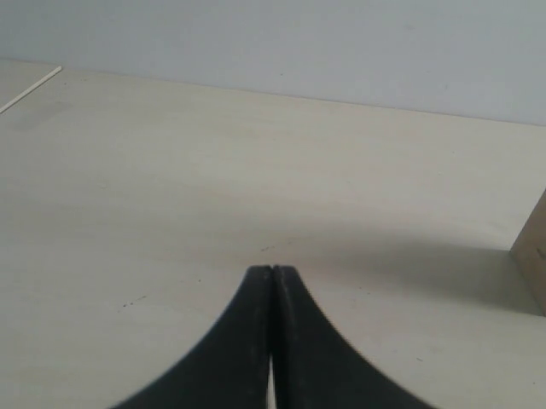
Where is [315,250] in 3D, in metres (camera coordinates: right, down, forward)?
(0.040, 0.059, 0.383)

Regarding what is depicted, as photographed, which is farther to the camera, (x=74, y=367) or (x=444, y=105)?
(x=444, y=105)

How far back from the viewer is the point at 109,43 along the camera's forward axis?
0.629 meters

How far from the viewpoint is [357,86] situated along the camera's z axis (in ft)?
2.089

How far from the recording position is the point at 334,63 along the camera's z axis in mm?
618

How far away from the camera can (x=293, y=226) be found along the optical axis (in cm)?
40.6

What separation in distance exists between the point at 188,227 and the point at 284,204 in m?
0.102

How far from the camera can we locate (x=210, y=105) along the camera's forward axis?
60.4 cm

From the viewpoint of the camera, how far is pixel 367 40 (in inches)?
23.40

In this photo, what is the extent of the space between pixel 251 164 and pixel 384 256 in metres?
0.186

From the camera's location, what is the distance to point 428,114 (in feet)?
2.131

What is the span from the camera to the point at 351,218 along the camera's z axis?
0.425 m

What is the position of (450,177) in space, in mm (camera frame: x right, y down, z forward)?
(215, -9, 509)

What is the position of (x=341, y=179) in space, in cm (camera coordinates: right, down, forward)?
(8.1, -0.7, 48.2)

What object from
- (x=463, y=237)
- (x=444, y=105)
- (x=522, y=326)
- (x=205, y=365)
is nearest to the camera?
(x=205, y=365)

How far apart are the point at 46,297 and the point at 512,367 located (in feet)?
1.128

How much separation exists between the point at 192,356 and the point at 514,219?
46.8 centimetres

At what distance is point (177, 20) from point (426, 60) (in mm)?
358

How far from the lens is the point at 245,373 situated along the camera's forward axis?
2.63 inches

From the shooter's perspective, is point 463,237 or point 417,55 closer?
point 463,237

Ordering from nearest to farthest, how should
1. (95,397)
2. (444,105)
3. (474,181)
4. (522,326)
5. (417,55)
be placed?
(95,397) < (522,326) < (474,181) < (417,55) < (444,105)

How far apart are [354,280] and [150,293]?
0.167 metres

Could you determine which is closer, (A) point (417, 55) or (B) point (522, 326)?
(B) point (522, 326)
